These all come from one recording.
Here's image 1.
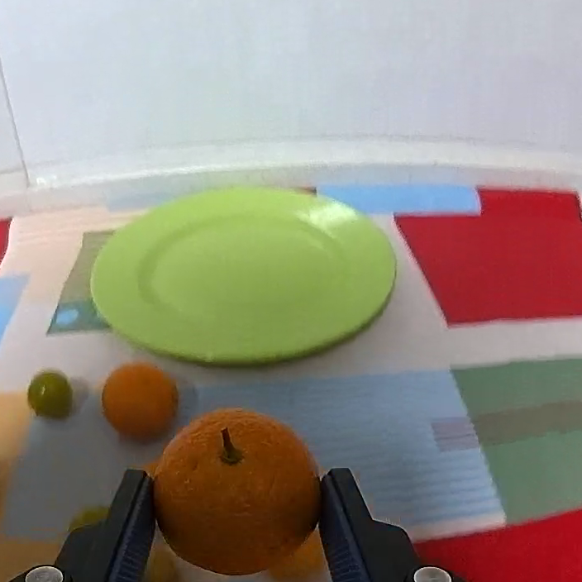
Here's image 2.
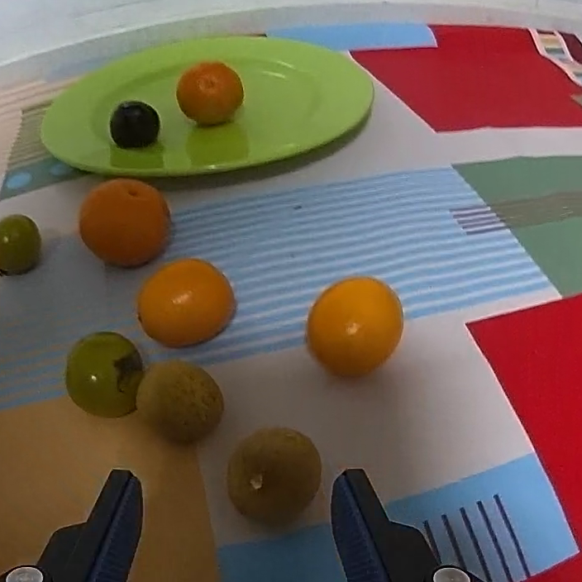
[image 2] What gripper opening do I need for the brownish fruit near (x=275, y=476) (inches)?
Approximately 1.0 in
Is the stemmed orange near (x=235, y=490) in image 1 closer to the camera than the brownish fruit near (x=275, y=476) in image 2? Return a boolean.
True
